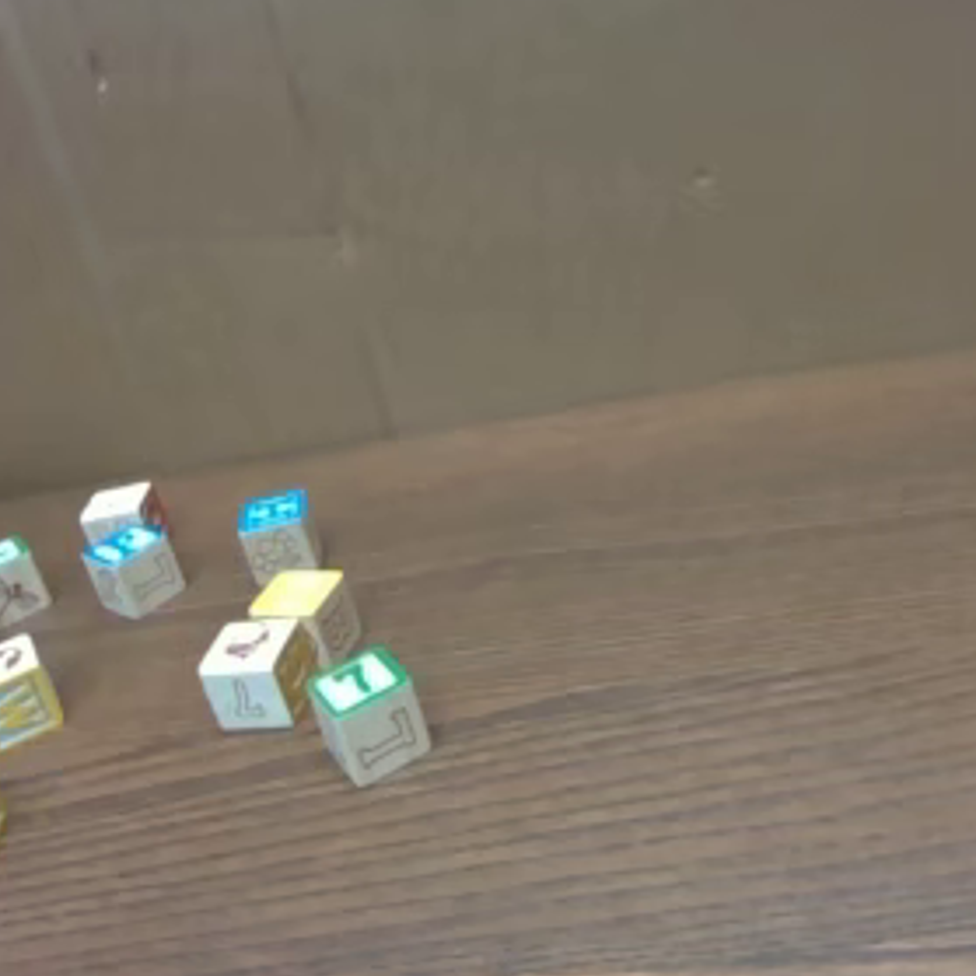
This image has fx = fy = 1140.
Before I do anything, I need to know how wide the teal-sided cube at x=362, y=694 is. 3.4 cm
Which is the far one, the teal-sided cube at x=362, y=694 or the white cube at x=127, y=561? The white cube
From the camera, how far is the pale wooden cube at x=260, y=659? 41.8 cm
